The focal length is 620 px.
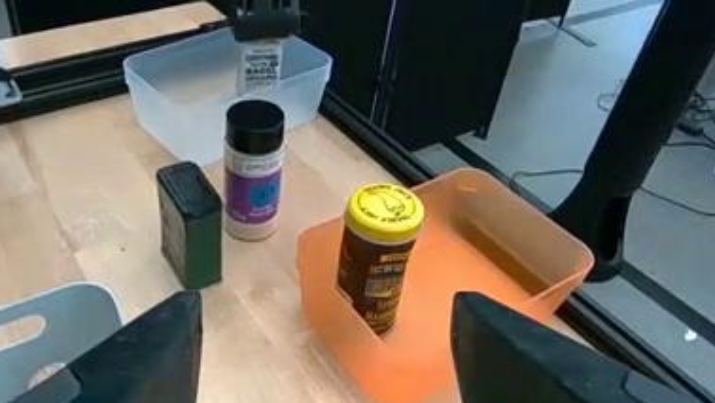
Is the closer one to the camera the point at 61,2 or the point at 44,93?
the point at 44,93

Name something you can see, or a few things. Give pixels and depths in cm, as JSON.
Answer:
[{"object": "yellow-lidded jar", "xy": [379, 252], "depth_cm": 39.3}, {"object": "dark green tin", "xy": [191, 224], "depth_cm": 41.1}, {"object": "black-lidded jar", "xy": [254, 165], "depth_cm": 45.8}]

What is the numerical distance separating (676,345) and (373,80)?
40.69 inches

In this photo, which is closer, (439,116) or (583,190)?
(583,190)

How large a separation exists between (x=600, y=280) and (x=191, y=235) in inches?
62.10

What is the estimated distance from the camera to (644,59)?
147.7 cm

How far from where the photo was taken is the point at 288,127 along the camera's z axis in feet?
2.09

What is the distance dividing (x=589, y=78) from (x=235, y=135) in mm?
2566

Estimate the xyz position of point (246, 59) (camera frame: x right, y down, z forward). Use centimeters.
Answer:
(-10.3, -13.0, 55.2)

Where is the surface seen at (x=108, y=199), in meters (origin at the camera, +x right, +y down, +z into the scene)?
(-0.221, -0.002, 0.518)

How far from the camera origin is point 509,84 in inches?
102.60

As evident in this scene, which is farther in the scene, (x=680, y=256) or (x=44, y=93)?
(x=680, y=256)

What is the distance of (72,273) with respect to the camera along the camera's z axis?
0.45 m

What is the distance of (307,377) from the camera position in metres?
0.42

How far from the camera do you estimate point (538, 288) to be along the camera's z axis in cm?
49.7

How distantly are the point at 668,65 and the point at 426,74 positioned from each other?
662 mm

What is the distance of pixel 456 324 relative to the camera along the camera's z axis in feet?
0.34

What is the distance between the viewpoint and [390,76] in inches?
70.52
